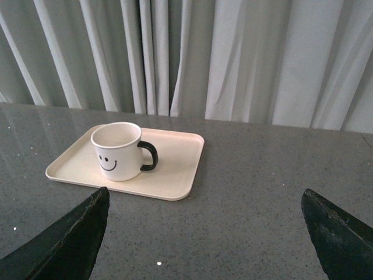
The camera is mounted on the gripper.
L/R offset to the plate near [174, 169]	left 34 millimetres
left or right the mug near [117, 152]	left
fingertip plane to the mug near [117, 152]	264 millimetres
